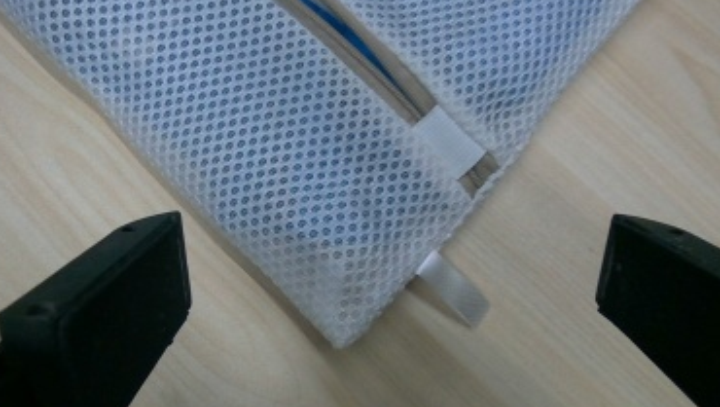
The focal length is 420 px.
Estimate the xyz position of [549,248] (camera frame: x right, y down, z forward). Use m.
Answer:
(0.072, 0.017, 0.161)

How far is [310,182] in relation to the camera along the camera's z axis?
0.149 m

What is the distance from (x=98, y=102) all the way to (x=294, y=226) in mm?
89

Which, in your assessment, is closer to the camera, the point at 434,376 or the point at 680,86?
the point at 434,376

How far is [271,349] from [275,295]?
0.019 metres

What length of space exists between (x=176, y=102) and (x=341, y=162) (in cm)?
6.4

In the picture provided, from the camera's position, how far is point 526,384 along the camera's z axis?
153 mm

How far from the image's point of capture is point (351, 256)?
0.147 metres

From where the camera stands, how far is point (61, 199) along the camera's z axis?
15.5 centimetres

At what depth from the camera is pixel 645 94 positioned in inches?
6.75

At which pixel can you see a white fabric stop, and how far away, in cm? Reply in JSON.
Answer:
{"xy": [450, 143], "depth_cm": 15.7}

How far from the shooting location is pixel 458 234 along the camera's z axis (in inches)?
6.31

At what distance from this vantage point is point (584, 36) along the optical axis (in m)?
0.166

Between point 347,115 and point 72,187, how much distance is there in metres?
0.106

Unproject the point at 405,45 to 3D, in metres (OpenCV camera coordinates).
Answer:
(0.017, -0.060, 0.160)

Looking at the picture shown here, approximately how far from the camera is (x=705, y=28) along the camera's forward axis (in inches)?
6.95
